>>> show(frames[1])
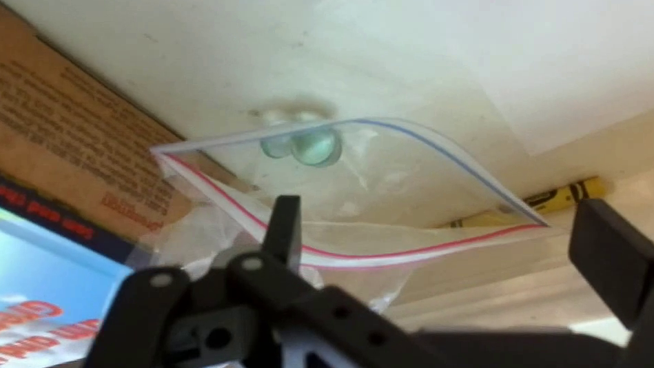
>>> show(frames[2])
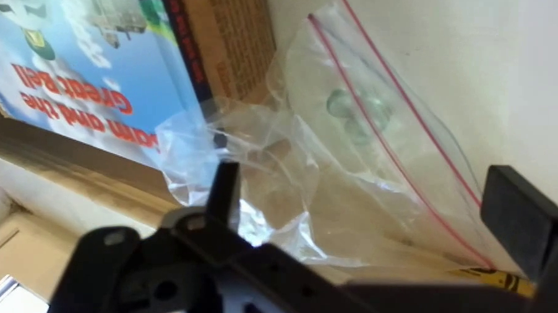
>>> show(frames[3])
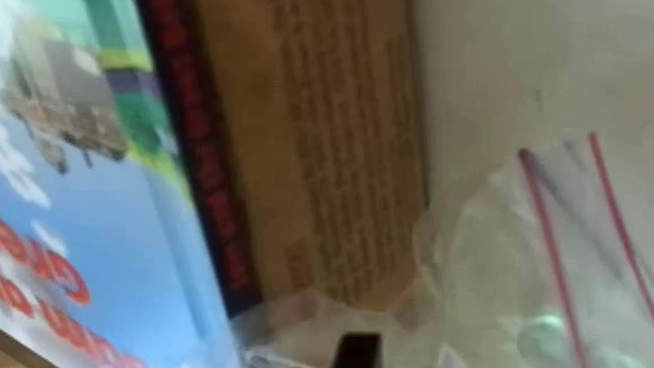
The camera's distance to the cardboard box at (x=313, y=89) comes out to 15cm.
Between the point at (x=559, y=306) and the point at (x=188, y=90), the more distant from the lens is the point at (x=559, y=306).
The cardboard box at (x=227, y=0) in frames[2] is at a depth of 19cm.
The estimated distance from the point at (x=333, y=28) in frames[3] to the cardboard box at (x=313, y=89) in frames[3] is 1cm.
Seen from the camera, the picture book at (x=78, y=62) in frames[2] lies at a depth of 22cm.
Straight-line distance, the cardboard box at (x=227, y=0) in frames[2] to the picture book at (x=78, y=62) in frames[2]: 9cm.
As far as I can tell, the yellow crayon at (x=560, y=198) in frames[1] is 23cm from the camera.
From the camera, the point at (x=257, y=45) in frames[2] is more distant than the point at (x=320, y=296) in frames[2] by 13cm.
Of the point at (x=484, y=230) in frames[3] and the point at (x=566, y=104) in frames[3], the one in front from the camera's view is the point at (x=566, y=104) in frames[3].
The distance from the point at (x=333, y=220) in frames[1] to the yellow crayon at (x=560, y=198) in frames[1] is 11cm.
